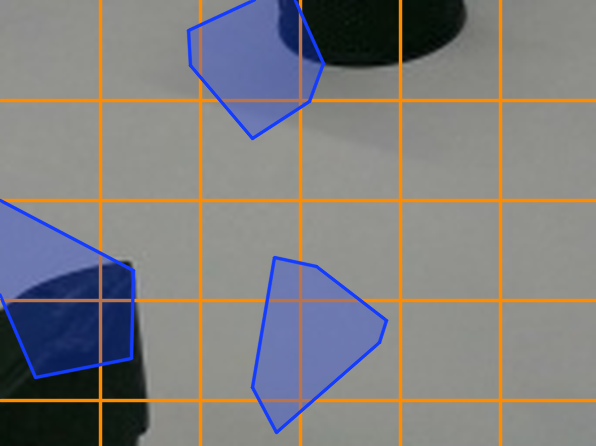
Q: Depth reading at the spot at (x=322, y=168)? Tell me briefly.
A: The scene depth at the spot at (x=322, y=168) is 264 millimeters.
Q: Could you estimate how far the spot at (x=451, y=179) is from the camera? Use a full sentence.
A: The z-distance from the camera to the spot at (x=451, y=179) is 250 millimeters.
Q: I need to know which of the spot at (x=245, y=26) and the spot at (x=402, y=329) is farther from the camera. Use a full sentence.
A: Comparing the spot at (x=402, y=329) and the spot at (x=245, y=26), the more distant object is the spot at (x=245, y=26).
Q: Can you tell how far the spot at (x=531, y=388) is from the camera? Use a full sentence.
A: Relative to the camera, the spot at (x=531, y=388) sits at a depth of 184 millimeters.
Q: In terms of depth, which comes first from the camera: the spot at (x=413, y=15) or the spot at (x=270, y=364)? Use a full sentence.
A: Looking at the spot at (x=413, y=15) and the spot at (x=270, y=364), the camera sits closer to the spot at (x=270, y=364).
